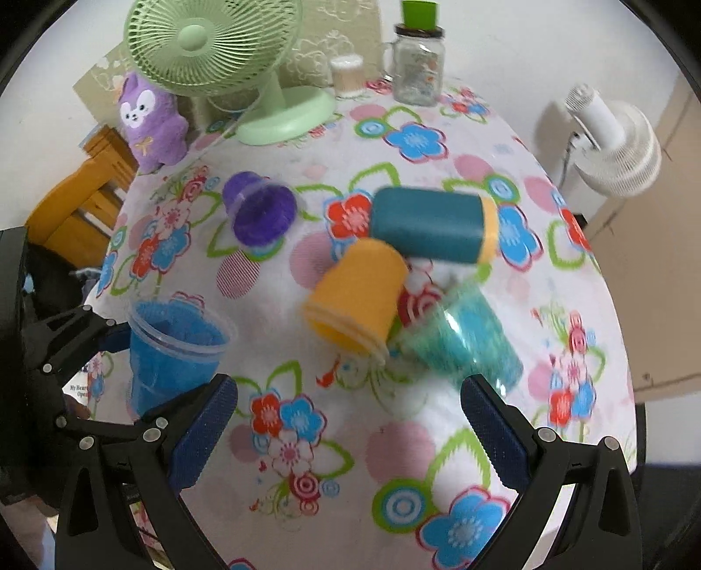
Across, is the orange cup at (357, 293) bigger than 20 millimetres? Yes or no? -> Yes.
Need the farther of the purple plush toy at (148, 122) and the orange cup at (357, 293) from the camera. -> purple plush toy
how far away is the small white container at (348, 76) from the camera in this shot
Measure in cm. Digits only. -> 33.1
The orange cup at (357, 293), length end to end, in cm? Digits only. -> 9.0
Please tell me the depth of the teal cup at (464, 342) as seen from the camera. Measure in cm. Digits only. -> 15.6
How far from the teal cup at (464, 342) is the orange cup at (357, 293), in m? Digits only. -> 0.075
